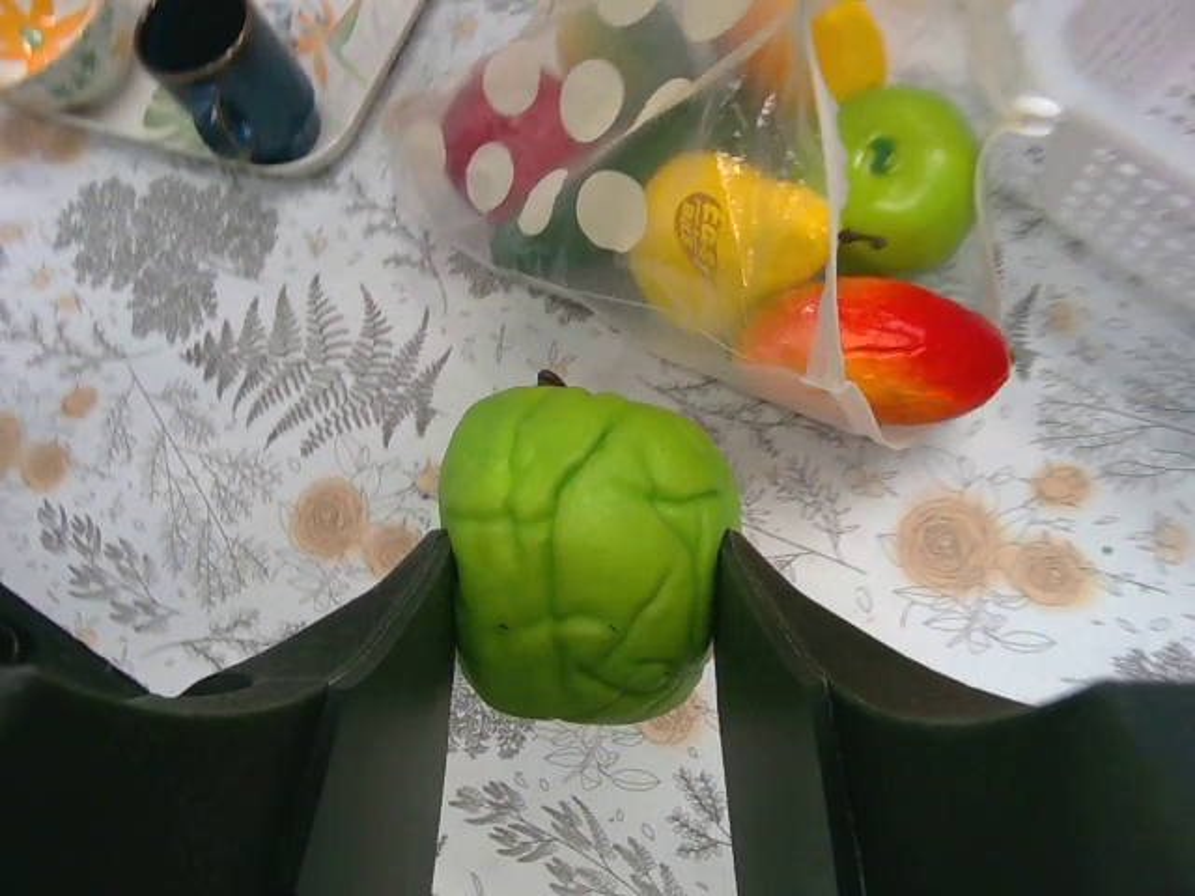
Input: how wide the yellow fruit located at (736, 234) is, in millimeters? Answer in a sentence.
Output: The estimated width of the yellow fruit located at (736, 234) is 59 mm.
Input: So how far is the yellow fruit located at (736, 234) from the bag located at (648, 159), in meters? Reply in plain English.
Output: Straight-line distance, the yellow fruit located at (736, 234) to the bag located at (648, 159): 0.042 m.
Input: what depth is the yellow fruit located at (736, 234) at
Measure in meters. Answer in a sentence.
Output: From where the picture was taken, the yellow fruit located at (736, 234) is about 0.253 m away.
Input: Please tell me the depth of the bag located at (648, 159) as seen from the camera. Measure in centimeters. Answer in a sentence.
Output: Seen from the camera, the bag located at (648, 159) lies at a depth of 25.9 cm.
